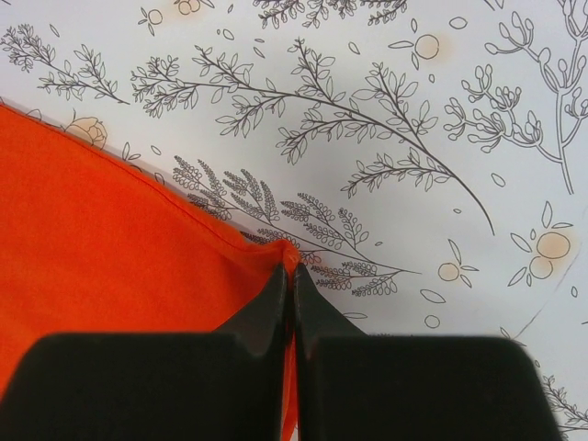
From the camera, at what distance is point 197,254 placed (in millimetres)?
155

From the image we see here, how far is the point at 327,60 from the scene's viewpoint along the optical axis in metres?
0.141

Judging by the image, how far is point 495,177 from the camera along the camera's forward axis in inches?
5.62

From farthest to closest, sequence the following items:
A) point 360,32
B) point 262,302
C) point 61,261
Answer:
point 61,261, point 360,32, point 262,302

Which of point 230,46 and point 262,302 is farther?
point 230,46

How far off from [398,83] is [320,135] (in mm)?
36

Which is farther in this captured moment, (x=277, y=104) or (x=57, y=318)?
(x=57, y=318)

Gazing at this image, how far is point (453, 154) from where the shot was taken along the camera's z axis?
143 millimetres

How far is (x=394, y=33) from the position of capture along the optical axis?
13.8 cm

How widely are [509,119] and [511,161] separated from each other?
0.053 ft

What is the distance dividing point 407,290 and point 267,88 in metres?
0.102

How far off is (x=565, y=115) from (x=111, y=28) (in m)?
0.183

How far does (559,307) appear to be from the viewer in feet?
0.487

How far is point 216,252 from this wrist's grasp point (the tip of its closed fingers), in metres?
0.033

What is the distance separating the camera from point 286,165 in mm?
149

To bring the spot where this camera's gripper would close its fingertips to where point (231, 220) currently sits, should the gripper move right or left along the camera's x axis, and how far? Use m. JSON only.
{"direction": "left", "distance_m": 0.026}

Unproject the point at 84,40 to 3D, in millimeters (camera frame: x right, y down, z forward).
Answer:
(-87, -76, 148)

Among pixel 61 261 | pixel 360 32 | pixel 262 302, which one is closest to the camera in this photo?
pixel 262 302

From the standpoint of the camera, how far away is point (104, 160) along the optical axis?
152 mm

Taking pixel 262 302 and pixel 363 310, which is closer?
pixel 262 302

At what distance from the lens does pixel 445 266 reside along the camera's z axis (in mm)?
150

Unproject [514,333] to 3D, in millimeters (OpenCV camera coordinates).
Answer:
(94, 46, 152)

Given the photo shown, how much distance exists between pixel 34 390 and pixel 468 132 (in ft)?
0.497

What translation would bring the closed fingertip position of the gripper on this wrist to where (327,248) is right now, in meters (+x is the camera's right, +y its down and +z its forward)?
(0.015, -0.009, 0.004)

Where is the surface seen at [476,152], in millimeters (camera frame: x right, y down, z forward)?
(72, -28, 142)

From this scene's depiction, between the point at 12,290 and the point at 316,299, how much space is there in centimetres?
15.0

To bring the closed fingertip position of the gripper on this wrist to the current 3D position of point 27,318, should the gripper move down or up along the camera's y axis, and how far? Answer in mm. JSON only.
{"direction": "down", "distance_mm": 25}
